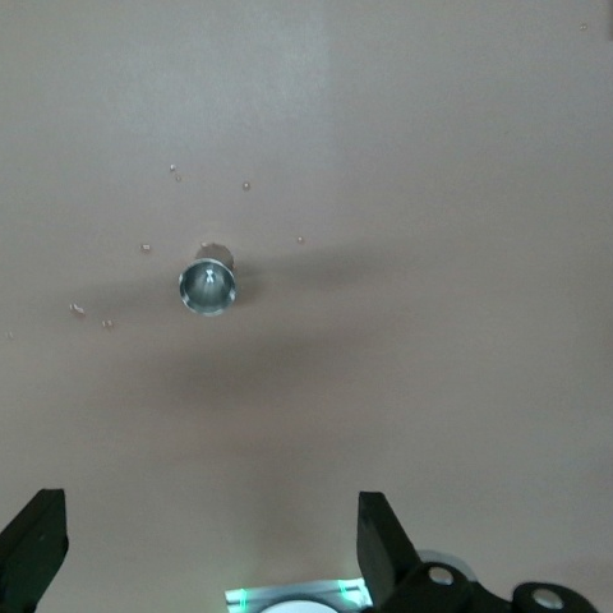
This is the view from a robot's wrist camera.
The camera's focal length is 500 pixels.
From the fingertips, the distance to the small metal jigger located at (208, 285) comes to 291 mm.
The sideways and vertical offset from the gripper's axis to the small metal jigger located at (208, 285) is 24 mm left and 61 mm up.
